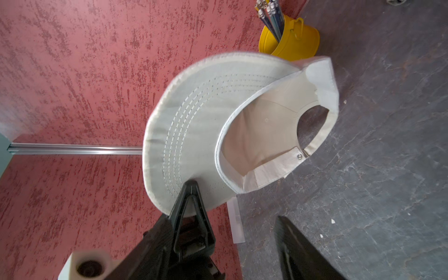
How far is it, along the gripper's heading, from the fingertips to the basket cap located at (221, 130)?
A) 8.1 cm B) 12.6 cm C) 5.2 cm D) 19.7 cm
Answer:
A
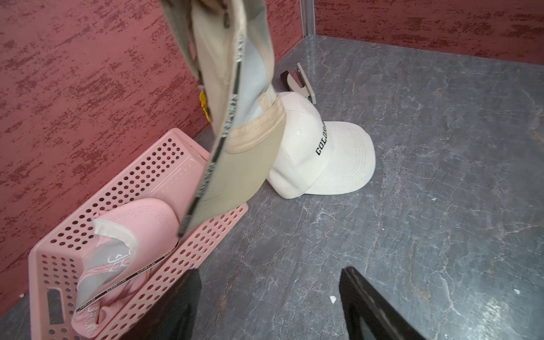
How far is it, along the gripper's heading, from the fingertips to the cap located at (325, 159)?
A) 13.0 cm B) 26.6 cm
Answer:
B
